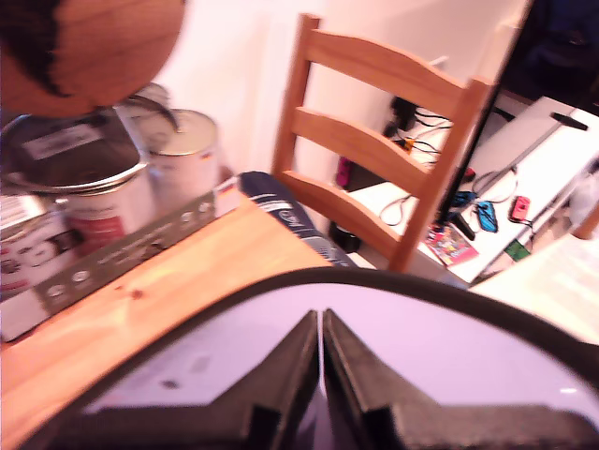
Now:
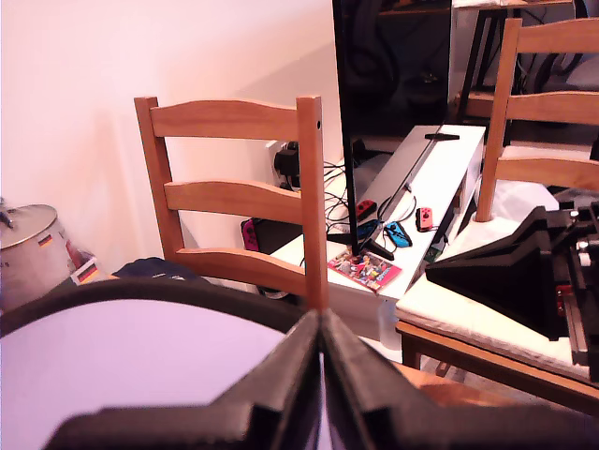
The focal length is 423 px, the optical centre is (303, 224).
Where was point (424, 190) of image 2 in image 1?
[529, 177]
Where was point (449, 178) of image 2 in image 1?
[560, 172]
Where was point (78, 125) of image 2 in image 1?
[239, 26]
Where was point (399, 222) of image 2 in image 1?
[492, 203]
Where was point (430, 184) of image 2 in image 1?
[537, 172]
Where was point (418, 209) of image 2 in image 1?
[517, 196]
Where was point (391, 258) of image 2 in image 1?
[472, 238]
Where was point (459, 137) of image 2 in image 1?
[587, 128]
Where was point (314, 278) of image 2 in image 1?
[407, 248]
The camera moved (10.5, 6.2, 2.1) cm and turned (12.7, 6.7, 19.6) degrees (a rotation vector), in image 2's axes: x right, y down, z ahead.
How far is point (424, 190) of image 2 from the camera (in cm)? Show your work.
Same point in image 1: (529, 177)
Lens distortion: small
With the camera's turn undone = (529, 177) rotated by (-12.7, -6.7, -19.6) degrees = (455, 209)
Parallax in x = 455 - 424 = 31 px
Pixels from centre = 455 - 303 = 152 px
Depth = (focal length · move right - pixels from centre · move ahead) / parallax = (423 · 10.5 - 152 · 2.1) / 31 = (4441.5 - 319.2) / 31 = 4122.3 / 31 = 133.0 cm
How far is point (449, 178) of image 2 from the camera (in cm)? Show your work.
Same point in image 1: (560, 172)
Lens distortion: small
With the camera's turn undone = (560, 172) rotated by (-12.7, -6.7, -19.6) degrees = (478, 196)
Parallax in x = 478 - 449 = 29 px
Pixels from centre = 478 - 303 = 175 px
Depth = (focal length · move right - pixels from centre · move ahead) / parallax = (423 · 10.5 - 175 · 2.1) / 29 = (4441.5 - 367.5) / 29 = 4074 / 29 = 140.5 cm
